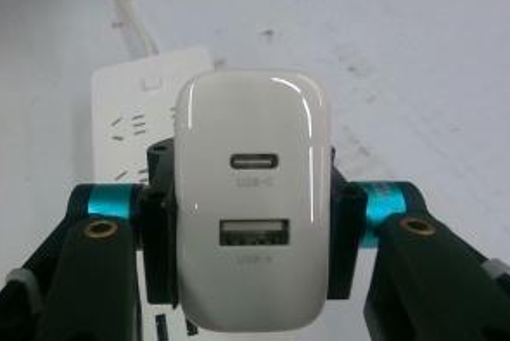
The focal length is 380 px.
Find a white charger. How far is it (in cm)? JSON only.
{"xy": [251, 127], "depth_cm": 8.7}
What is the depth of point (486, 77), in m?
0.258
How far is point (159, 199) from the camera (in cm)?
8.6
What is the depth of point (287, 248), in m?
0.088
